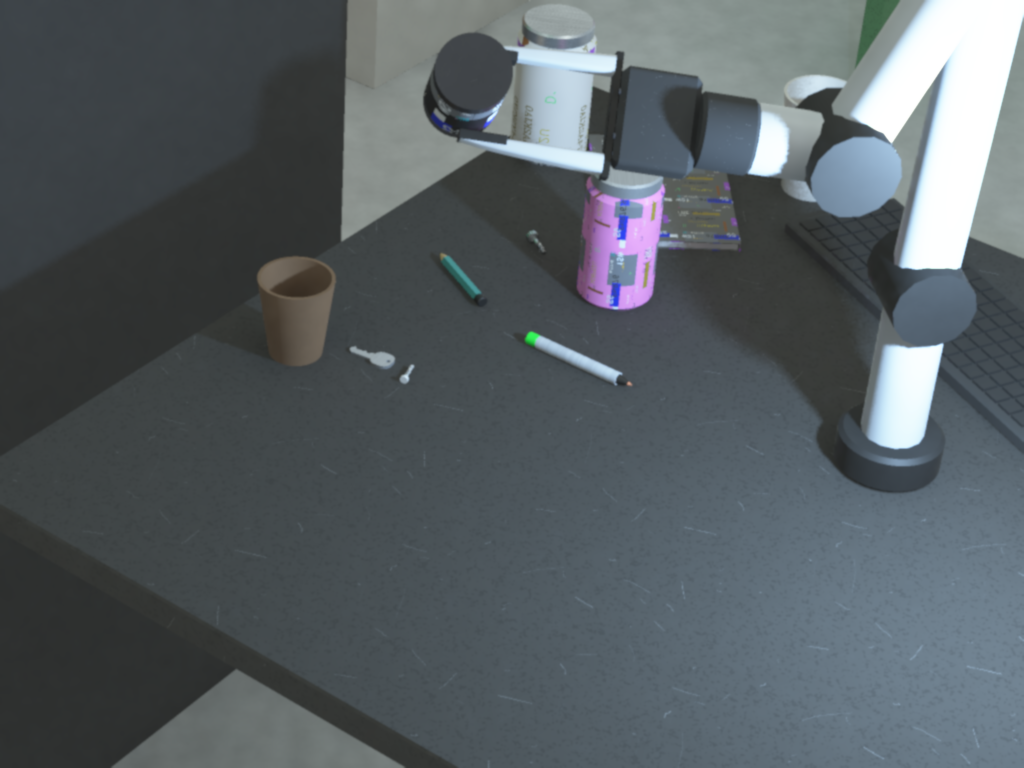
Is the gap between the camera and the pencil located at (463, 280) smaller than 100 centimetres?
No.

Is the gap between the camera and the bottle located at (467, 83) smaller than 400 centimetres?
Yes.

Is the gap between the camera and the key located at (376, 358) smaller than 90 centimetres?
No.

